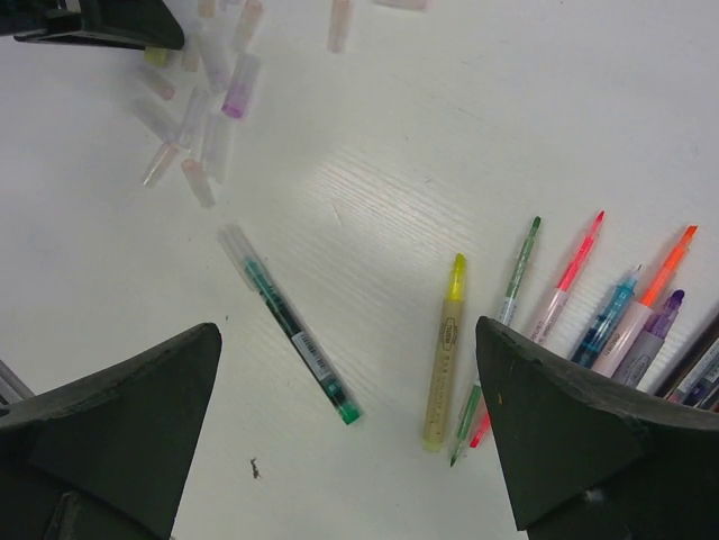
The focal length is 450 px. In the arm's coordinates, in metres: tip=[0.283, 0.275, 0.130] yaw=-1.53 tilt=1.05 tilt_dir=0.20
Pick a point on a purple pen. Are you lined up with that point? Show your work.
Purple pen: pixel (643, 353)
Spot straight below the gripper: (401, 334)
Offset right in the image ≈ 0.117 m
Offset up in the image ≈ -0.011 m
Image right, in the arm's axes = (cos(yaw), sin(yaw)) = (cos(-1.53), sin(-1.53)) = (0.041, -0.999)
Image up, in the arm's axes = (-sin(yaw), cos(yaw)) = (0.999, 0.041)
Move = offset right × image right + offset up × image up = 0.117 × (0.041, -0.999) + (-0.011) × (0.999, 0.041) = (-0.006, -0.117) m
Goal = tip + move = (0.283, 0.275) + (-0.006, -0.117) = (0.277, 0.158) m
Distance to move = √((-0.006)² + (-0.117)²) = 0.117 m
Lined up (within 0.02 m)? 0.117 ≥ 0.02, so no
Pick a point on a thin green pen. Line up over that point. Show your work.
Thin green pen: pixel (475, 407)
Spot straight below the gripper: (401, 334)
Offset right in the image ≈ 0.037 m
Offset up in the image ≈ -0.039 m
Image right, in the arm's axes = (cos(yaw), sin(yaw)) = (cos(-1.53), sin(-1.53)) = (0.041, -0.999)
Image up, in the arm's axes = (-sin(yaw), cos(yaw)) = (0.999, 0.041)
Move = offset right × image right + offset up × image up = 0.037 × (0.041, -0.999) + (-0.039) × (0.999, 0.041) = (-0.037, -0.039) m
Goal = tip + move = (0.283, 0.275) + (-0.037, -0.039) = (0.246, 0.236) m
Distance to move = √((-0.037)² + (-0.039)²) = 0.054 m
Lined up to begin with (within 0.02 m)? 0.054 ≥ 0.02, so no
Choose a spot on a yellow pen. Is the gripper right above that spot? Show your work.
Yellow pen: pixel (443, 371)
Spot straight below the gripper: (401, 334)
Offset right in the image ≈ 0.022 m
Offset up in the image ≈ -0.020 m
Image right, in the arm's axes = (cos(yaw), sin(yaw)) = (cos(-1.53), sin(-1.53)) = (0.041, -0.999)
Image up, in the arm's axes = (-sin(yaw), cos(yaw)) = (0.999, 0.041)
Move = offset right × image right + offset up × image up = 0.022 × (0.041, -0.999) + (-0.020) × (0.999, 0.041) = (-0.019, -0.023) m
Goal = tip + move = (0.283, 0.275) + (-0.019, -0.023) = (0.264, 0.252) m
Distance to move = √((-0.019)² + (-0.023)²) = 0.030 m
Lined up (within 0.02 m)? 0.030 ≥ 0.02, so no
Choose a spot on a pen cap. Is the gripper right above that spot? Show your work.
Pen cap: pixel (233, 241)
Spot straight below the gripper: (401, 334)
Offset right in the image ≈ -0.106 m
Offset up in the image ≈ 0.060 m
Image right, in the arm's axes = (cos(yaw), sin(yaw)) = (cos(-1.53), sin(-1.53)) = (0.041, -0.999)
Image up, in the arm's axes = (-sin(yaw), cos(yaw)) = (0.999, 0.041)
Move = offset right × image right + offset up × image up = -0.106 × (0.041, -0.999) + 0.060 × (0.999, 0.041) = (0.056, 0.108) m
Goal = tip + move = (0.283, 0.275) + (0.056, 0.108) = (0.339, 0.383) m
Distance to move = √(0.056² + 0.108²) = 0.122 m
Lined up (within 0.02 m)? 0.122 ≥ 0.02, so no
